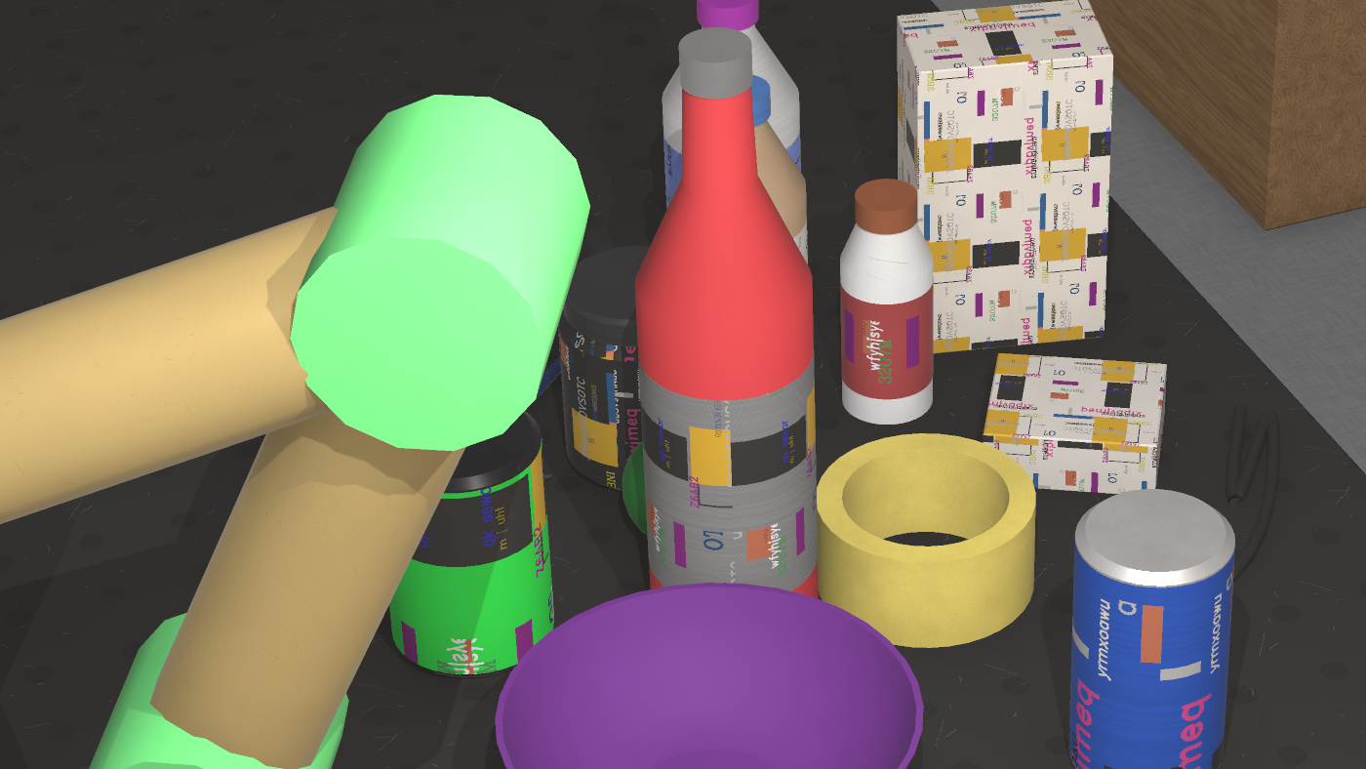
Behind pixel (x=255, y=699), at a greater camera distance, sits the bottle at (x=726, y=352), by 1 foot.
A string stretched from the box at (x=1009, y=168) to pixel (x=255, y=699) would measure 2 feet.
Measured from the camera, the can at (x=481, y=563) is 5 feet away.
